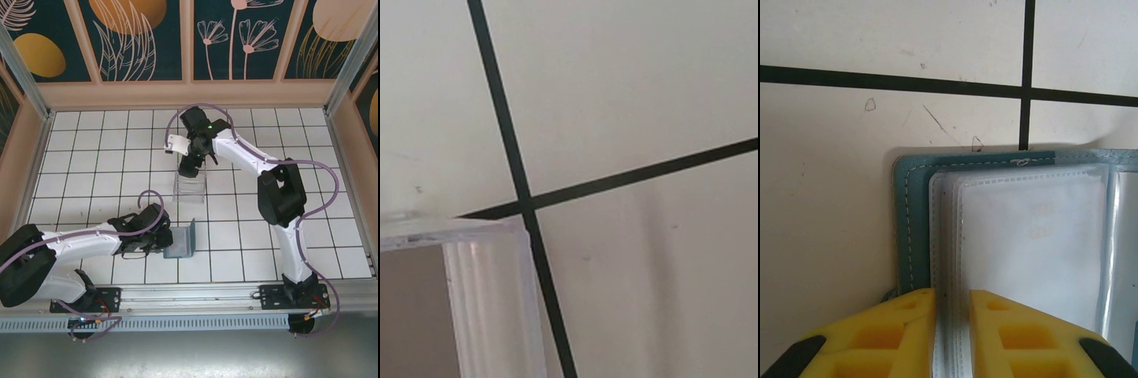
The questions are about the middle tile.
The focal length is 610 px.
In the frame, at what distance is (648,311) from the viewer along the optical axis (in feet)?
0.61

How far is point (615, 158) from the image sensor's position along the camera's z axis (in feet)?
0.61

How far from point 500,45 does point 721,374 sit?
0.407ft

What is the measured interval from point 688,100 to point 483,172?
67mm

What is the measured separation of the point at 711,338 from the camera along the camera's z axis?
0.630 feet

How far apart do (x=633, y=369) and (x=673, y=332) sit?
1.7 cm

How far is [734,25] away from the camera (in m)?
0.19

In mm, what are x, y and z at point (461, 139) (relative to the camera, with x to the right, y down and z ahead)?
(-31, -14, 174)

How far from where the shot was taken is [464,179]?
0.573ft

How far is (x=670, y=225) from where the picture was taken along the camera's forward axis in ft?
0.62

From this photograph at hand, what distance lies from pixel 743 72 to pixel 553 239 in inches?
3.17

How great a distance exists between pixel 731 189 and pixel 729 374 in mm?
60

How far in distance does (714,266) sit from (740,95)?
0.181 feet

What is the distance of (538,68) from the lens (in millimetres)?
179

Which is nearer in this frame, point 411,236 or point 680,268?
point 411,236

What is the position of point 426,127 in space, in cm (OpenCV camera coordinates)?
(-4.0, -1.7, 17.2)

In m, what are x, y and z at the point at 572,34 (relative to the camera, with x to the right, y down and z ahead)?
(0.001, -0.046, 0.182)

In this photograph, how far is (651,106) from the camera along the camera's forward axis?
7.38 inches

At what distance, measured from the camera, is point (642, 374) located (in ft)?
0.61
